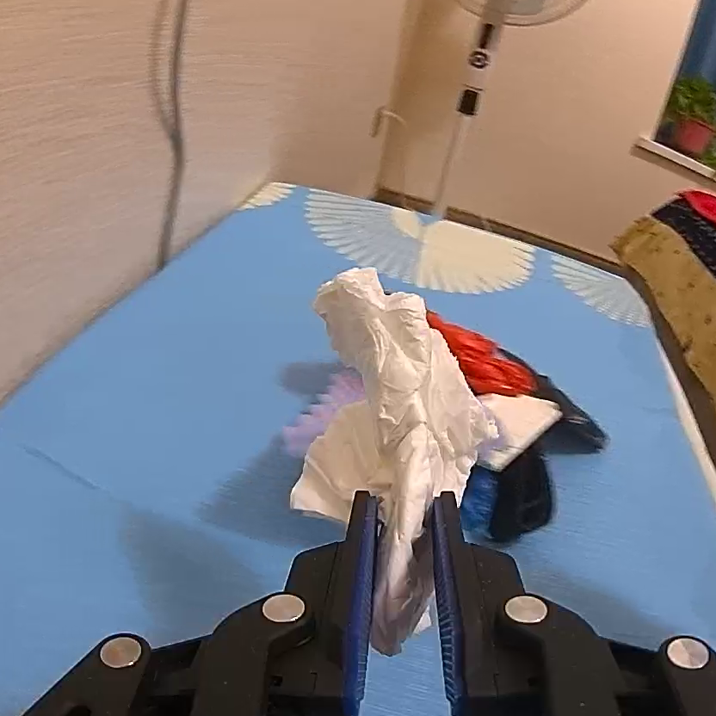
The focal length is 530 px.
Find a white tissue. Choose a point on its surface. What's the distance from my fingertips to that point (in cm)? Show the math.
Where the fingertips would meet: pixel (405, 514), depth ≈ 13.1 cm
White tissue: pixel (408, 444), depth ≈ 12.6 cm
Ahead = object depth - fingertip depth = 12.6 - 13.1 = -0.5 cm
Right of the fingertips ≈ 0.1 cm
Down from the fingertips ≈ -1.9 cm
Distance = √(ahead² + right² + down²) = √((-0.5)² + 0.1² + (-1.9)²) = 2.0 cm
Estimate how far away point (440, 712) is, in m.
0.18
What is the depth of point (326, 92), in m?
0.73
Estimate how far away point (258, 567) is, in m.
0.22
